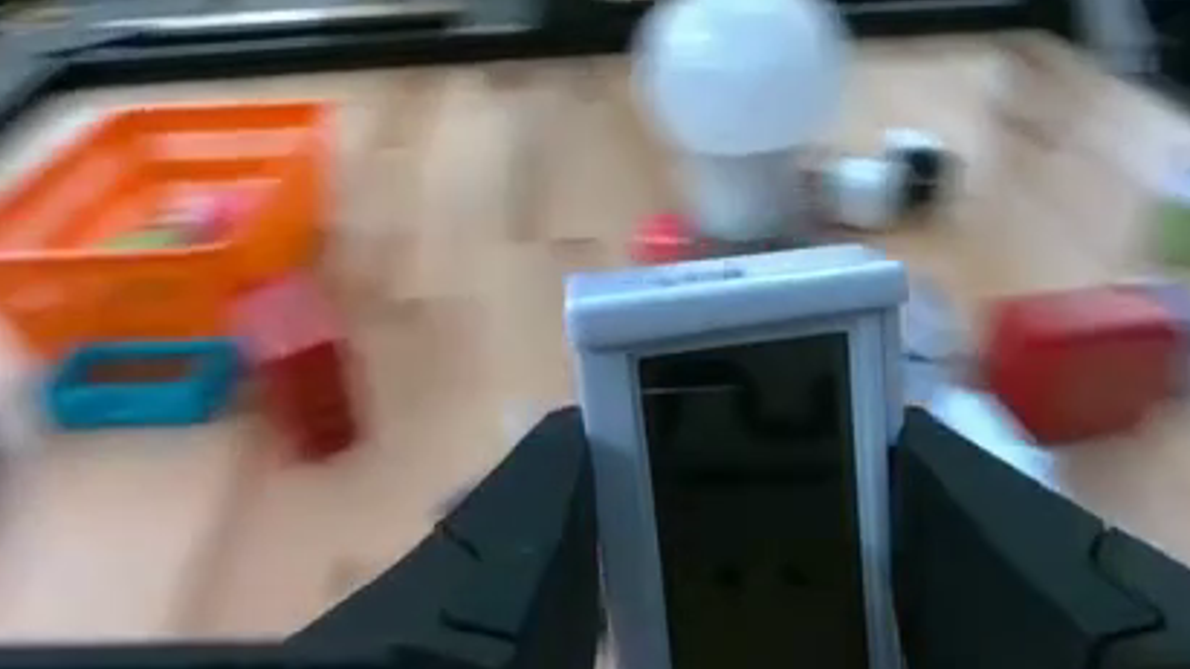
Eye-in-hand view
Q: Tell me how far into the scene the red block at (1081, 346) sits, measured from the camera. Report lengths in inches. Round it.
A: 12 inches.
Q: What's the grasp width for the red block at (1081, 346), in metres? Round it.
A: 0.06 metres.
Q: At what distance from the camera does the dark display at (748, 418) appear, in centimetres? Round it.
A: 9 centimetres.
